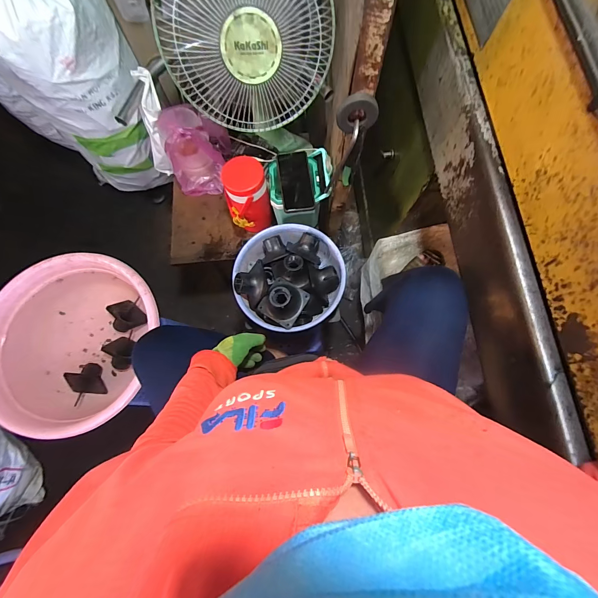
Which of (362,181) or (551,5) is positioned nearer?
(551,5)

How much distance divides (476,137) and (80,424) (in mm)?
1018

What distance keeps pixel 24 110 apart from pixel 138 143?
1.842 ft

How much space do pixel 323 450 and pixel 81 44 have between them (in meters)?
1.134

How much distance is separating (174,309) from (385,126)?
3.656 ft

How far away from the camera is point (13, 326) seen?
0.788 metres

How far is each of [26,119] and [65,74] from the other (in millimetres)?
678

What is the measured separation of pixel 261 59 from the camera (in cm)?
59.3

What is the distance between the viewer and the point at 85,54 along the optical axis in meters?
0.819

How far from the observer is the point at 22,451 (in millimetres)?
1143

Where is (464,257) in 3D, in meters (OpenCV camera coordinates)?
(0.312, -0.079, 0.575)

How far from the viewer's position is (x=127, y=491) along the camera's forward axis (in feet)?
0.672

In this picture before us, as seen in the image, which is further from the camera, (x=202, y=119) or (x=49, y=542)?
(x=202, y=119)

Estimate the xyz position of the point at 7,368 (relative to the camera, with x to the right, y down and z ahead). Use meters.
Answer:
(-0.715, 0.171, 0.745)

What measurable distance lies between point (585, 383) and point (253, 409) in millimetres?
406

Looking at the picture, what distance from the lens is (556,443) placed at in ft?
1.330

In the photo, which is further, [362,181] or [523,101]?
[362,181]

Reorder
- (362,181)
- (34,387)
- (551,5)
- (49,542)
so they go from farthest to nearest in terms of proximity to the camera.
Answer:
(362,181) → (34,387) → (551,5) → (49,542)

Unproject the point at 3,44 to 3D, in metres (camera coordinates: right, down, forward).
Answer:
(-0.717, -0.618, 0.739)

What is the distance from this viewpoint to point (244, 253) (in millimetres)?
753

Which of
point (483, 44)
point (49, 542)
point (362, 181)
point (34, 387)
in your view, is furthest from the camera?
point (362, 181)

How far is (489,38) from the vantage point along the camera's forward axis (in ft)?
1.641

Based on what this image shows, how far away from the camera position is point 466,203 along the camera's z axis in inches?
21.93
